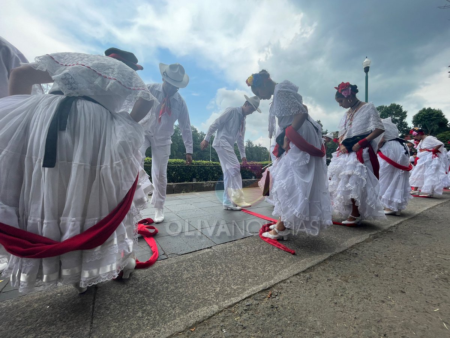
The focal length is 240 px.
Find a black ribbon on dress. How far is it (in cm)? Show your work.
Location: (58, 126)
Endpoints: (42, 167), (72, 97)
Span in the image = √((72 - 42)² + (167 - 97)²) = 76 px
True span ≈ 43.1 cm
Depth = focal length × true span / span in the image = 240 × 43.1 / 76 = 136.1 cm
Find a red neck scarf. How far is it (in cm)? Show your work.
Location: (165, 108)
Endpoints: (160, 122), (168, 96)
Span in the image = √((168 - 160)² + (122 - 96)²) = 27 px
True span ≈ 32.1 cm
Depth = focal length × true span / span in the image = 240 × 32.1 / 27 = 285.3 cm
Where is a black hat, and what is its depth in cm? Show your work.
Location: (124, 58)
Endpoints: (107, 49), (143, 67)
Span in the image = √((143 - 107)² + (67 - 49)²) = 40 px
True span ≈ 29.7 cm
Depth = focal length × true span / span in the image = 240 × 29.7 / 40 = 178.2 cm
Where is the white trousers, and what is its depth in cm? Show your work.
Location: (157, 168)
Endpoints: (152, 136), (161, 207)
Span in the image = √((161 - 152)² + (207 - 136)²) = 72 px
True span ≈ 85.7 cm
Depth = focal length × true span / span in the image = 240 × 85.7 / 72 = 285.7 cm
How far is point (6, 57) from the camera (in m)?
1.75
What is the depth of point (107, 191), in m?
1.41
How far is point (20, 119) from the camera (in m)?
1.33
